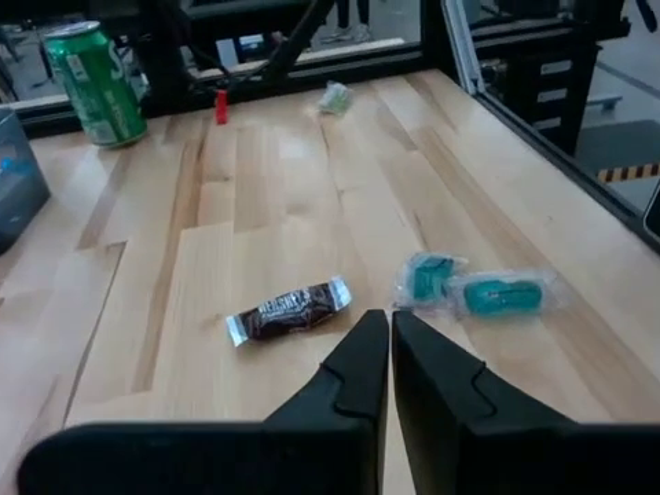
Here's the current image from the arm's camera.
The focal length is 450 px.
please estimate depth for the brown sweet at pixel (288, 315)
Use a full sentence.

The camera sees the brown sweet at pixel (288, 315) at a depth of 10.4in.

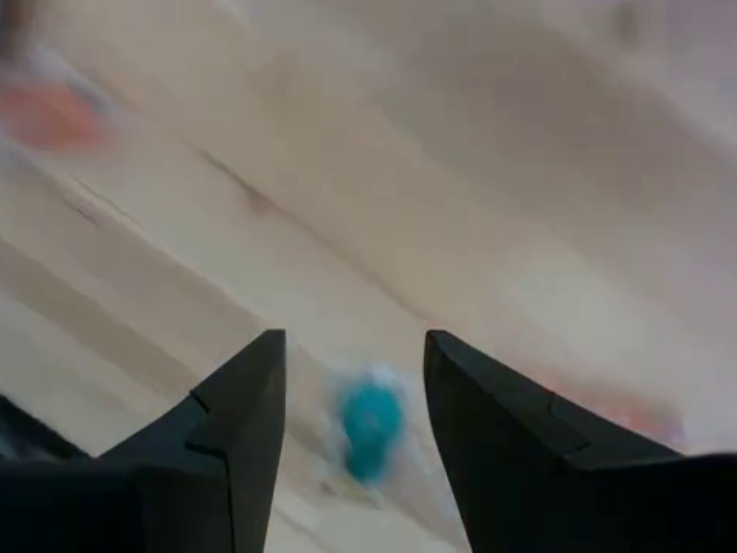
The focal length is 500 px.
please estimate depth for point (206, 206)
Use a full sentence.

The camera sees point (206, 206) at a depth of 7.0in.

